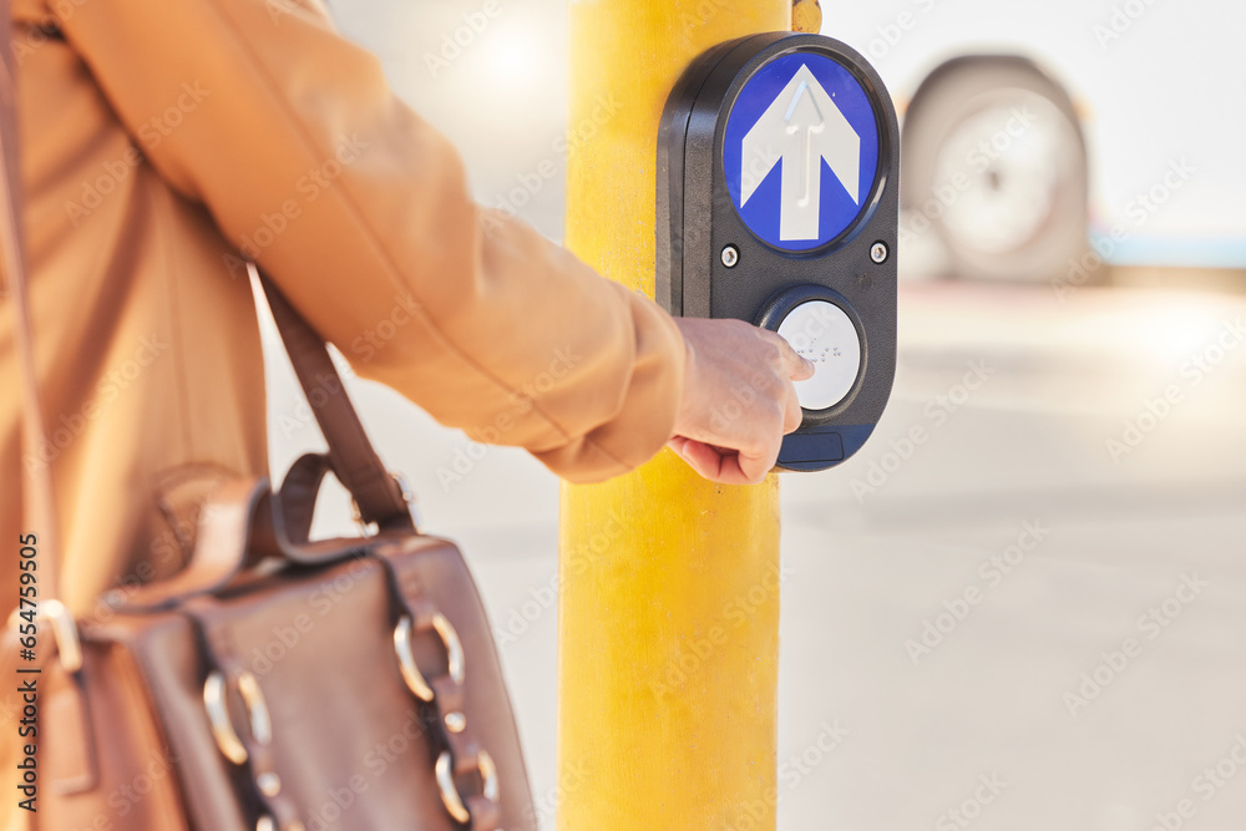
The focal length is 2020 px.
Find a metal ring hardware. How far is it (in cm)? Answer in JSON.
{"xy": [226, 724], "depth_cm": 88.9}
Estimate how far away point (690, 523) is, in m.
1.271
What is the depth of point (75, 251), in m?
0.915
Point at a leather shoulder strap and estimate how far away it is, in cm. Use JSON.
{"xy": [337, 419], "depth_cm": 97.9}
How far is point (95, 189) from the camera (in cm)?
91.9
